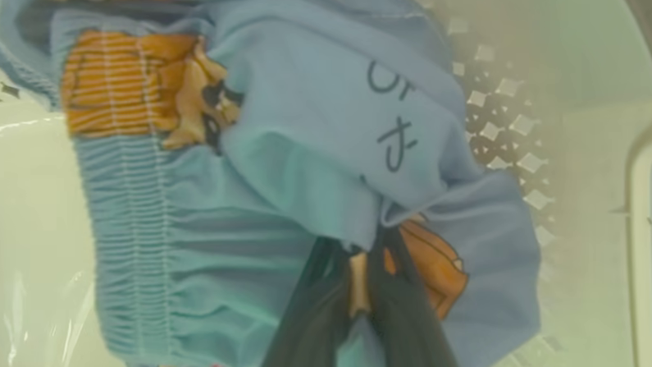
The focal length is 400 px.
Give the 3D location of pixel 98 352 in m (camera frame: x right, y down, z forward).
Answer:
(-0.104, 0.077, 0.199)

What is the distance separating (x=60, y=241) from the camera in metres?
0.194

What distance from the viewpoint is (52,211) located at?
0.188m

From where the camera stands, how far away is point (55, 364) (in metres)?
0.197

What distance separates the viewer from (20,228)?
7.42 inches

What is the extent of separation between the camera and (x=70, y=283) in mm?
196

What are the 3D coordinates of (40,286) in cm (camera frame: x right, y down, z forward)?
(-12.9, 4.6, 19.6)

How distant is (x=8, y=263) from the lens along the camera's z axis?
192 mm

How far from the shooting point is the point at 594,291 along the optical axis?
0.397 ft

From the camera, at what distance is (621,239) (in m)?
0.110
